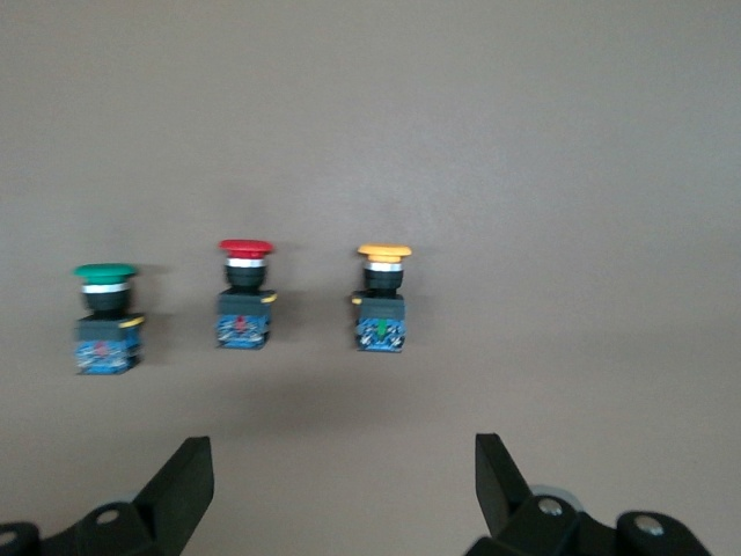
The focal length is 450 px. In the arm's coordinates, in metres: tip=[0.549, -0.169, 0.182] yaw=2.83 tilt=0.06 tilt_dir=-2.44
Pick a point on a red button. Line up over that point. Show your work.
Red button: pixel (240, 248)
Where the gripper would land: (349, 339)
Error right in the picture ≈ -0.076 m
Error up in the picture ≈ 0.073 m
Picture right, in the arm's axes = (cos(yaw), sin(yaw)) = (cos(2.83), sin(2.83)) = (-0.952, 0.307)
Picture up, in the arm's axes = (-sin(yaw), cos(yaw)) = (-0.307, -0.952)
Move = error right * picture right + error up * picture up = -0.076 * (-0.952, 0.307) + 0.073 * (-0.307, -0.952) = (0.050, -0.093) m
Goal = tip + move = (0.549, -0.169) + (0.050, -0.093) = (0.599, -0.262) m
Distance to move = sqrt(0.050^2 + (-0.093)^2) = 0.106 m
Already lined up (within 0.02 m)? 0.106 >= 0.02, so no
